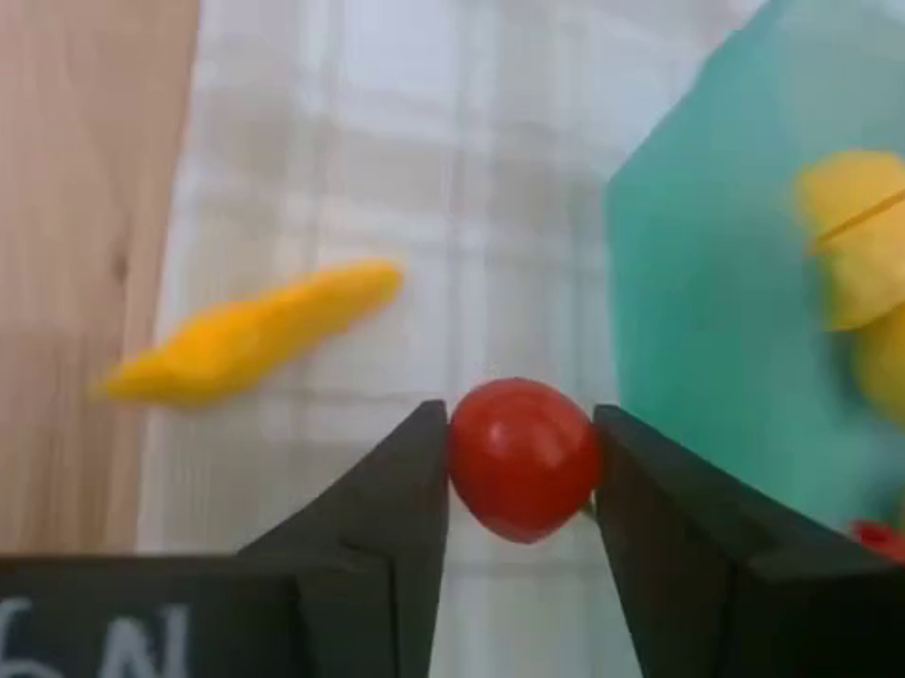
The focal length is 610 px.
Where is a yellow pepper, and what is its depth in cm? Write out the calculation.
Location: (249, 332)
Endpoints: (129, 398), (394, 266)
Span in pixels = √((394 − 129)² + (398 − 266)²) = 296 px
Actual span ≈ 6.2 cm
Distance = focal length × actual span ÷ span in pixels = 610 × 6.2 ÷ 296 = 12.8 cm
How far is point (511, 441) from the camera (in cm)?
9.6
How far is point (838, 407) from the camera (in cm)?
19.1
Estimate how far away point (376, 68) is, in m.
0.16
